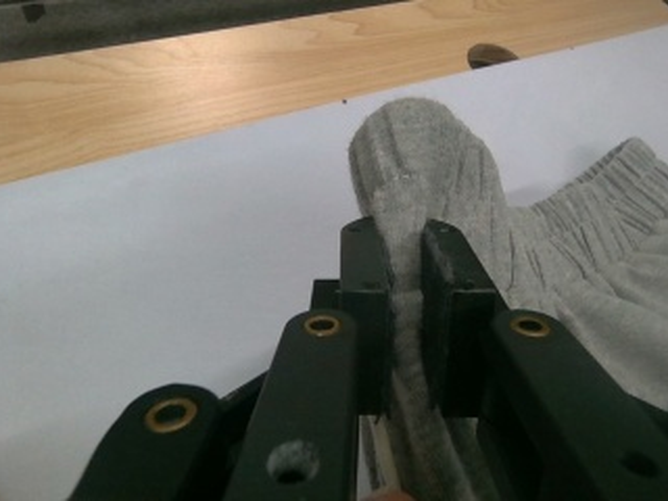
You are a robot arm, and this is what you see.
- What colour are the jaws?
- The jaws are black.
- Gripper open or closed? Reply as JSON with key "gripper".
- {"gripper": "closed"}
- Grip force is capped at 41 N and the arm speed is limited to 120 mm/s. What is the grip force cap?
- 41 N
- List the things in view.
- Grey cloth, gripper jaws, white surface, wooden surface
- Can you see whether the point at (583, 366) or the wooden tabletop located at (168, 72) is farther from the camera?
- the wooden tabletop located at (168, 72)
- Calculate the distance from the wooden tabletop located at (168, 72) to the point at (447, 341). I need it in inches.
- 10.6 inches
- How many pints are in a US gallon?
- There are 8 US pints in a US gallon.
